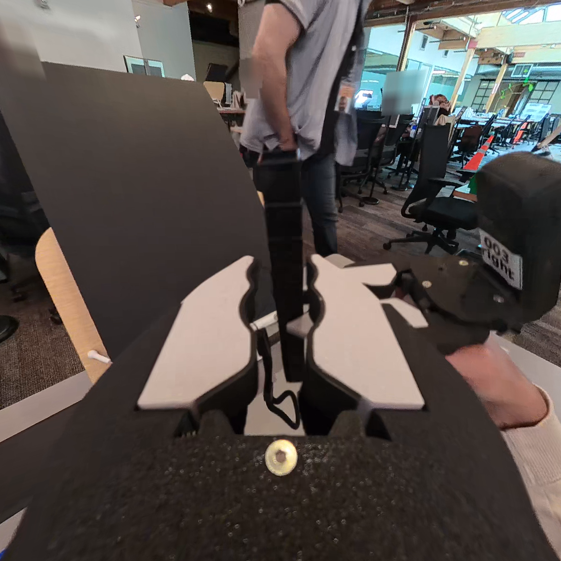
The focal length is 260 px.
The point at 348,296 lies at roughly 9.7 cm from the camera.
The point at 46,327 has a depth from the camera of 144.8 cm.
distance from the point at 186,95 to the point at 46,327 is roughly 161.2 cm
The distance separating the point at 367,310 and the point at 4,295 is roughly 234.7 cm.
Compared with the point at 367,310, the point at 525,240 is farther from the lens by 4.7 cm.
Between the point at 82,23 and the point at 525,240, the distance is 712.5 cm.
